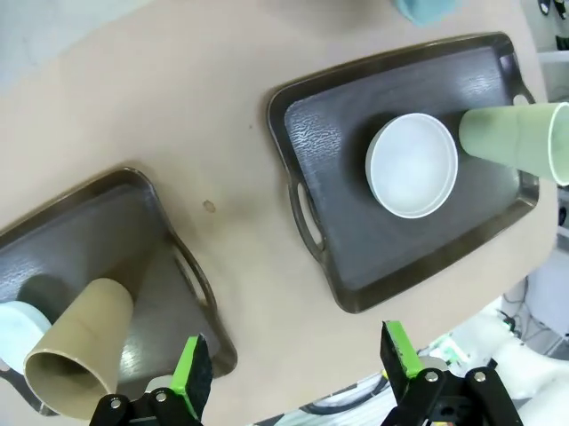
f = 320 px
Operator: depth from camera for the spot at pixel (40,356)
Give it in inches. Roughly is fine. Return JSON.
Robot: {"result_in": 8}
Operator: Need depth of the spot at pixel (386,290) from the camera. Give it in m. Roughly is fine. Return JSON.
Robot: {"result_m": 0.40}
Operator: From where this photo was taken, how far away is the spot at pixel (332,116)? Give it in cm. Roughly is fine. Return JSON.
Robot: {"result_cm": 34}
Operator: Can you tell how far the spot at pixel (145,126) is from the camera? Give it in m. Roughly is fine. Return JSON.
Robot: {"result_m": 0.31}
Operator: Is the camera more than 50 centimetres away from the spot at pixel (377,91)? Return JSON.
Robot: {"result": false}
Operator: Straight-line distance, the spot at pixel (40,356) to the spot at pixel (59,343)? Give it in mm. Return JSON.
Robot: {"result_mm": 55}
